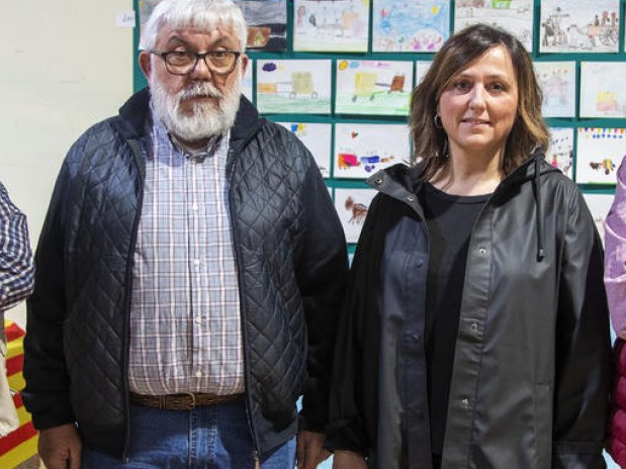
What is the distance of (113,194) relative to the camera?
1690 mm

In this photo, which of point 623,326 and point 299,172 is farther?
point 299,172

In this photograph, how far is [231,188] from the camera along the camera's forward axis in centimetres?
172

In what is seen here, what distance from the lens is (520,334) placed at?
4.99 ft

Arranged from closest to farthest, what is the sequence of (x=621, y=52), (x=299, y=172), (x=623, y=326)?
(x=623, y=326)
(x=299, y=172)
(x=621, y=52)

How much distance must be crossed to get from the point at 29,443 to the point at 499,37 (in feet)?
8.63

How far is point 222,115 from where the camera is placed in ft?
5.75

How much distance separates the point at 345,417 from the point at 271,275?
0.36 m

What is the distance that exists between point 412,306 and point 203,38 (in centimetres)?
77

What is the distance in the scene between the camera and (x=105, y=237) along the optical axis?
1.67 meters

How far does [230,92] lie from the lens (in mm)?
1770

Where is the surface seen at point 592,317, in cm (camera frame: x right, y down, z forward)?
(58, 17, 158)

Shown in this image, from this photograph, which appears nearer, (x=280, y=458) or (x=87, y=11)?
(x=280, y=458)

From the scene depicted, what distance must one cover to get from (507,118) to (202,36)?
709 mm

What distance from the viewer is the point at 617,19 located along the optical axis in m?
3.09

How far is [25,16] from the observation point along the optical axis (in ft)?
11.1

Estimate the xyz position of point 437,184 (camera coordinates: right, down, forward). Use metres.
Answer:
(0.29, -0.12, 1.74)

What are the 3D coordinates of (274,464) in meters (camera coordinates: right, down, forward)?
(-0.09, 0.53, 1.75)

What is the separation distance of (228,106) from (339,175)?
62.3 inches

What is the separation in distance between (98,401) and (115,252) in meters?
0.33

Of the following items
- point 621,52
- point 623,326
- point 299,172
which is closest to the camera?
point 623,326

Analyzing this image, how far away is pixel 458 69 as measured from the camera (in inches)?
65.9
